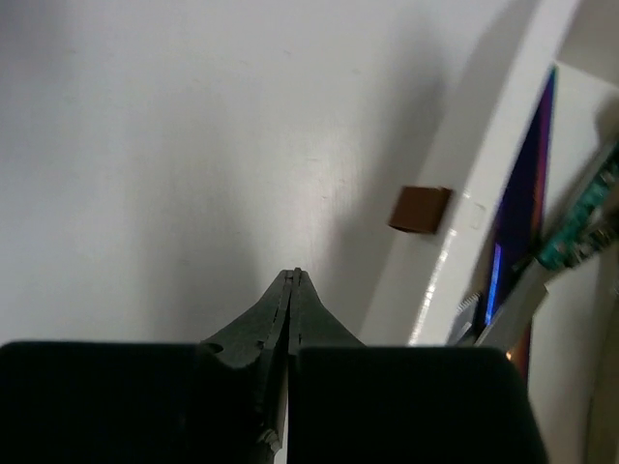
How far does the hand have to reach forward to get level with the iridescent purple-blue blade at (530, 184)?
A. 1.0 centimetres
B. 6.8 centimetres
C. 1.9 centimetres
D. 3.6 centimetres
B.
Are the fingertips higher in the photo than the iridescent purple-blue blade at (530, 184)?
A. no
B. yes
A.
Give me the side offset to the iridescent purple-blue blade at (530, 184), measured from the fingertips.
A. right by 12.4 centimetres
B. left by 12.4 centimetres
A.
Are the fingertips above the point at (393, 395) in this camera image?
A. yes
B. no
A.
